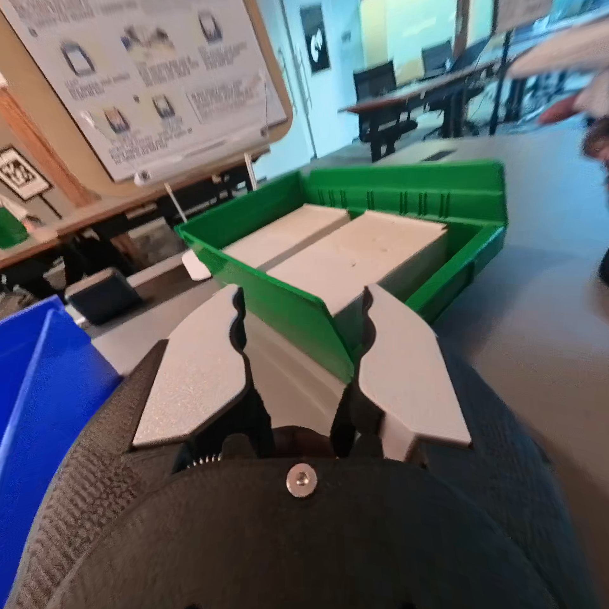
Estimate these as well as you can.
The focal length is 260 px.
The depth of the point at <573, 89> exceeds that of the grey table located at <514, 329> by 301.5 cm.
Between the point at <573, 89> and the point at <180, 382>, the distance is 539.3 cm.
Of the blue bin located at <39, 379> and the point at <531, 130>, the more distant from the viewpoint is the point at <531, 130>.
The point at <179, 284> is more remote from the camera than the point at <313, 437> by 26.1 cm.
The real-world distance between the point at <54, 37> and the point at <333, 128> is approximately 550.1 cm.
